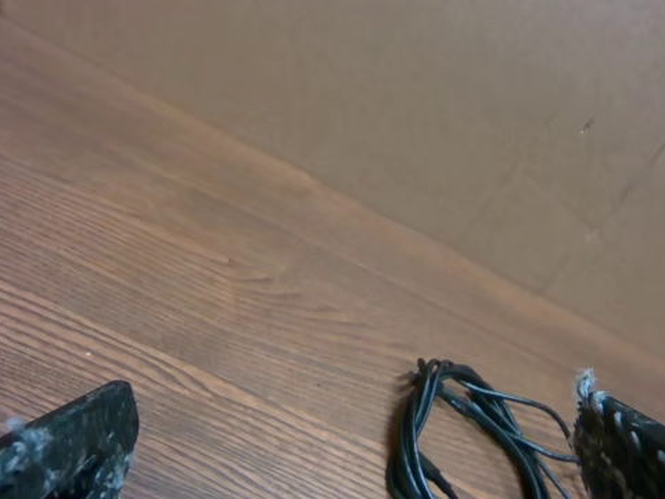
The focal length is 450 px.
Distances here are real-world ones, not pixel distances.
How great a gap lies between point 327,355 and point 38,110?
1.217 feet

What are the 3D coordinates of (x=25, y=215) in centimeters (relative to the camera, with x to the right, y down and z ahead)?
(-22.0, -2.4, 33.7)

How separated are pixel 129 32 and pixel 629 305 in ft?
2.530

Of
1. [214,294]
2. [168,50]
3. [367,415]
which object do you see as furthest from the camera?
[168,50]

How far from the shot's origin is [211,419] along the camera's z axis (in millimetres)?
271

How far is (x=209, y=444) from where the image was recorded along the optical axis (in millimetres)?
258

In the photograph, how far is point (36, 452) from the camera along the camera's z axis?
7.0 centimetres

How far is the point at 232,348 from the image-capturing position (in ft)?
1.049

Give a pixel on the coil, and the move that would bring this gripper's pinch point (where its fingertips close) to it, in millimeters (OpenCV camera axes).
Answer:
[452,417], offset (91, 102, 261)

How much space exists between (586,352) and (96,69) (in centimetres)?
72.1

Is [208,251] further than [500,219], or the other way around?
[500,219]

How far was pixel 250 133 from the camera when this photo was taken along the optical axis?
599 mm

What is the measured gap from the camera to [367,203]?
616mm

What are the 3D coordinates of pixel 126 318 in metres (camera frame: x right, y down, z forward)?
(-0.134, 0.045, 0.303)

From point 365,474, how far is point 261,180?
36.0 cm

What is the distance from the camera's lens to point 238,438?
10.55 inches

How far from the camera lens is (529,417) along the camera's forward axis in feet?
1.304

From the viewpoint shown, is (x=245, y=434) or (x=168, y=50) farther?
(x=168, y=50)
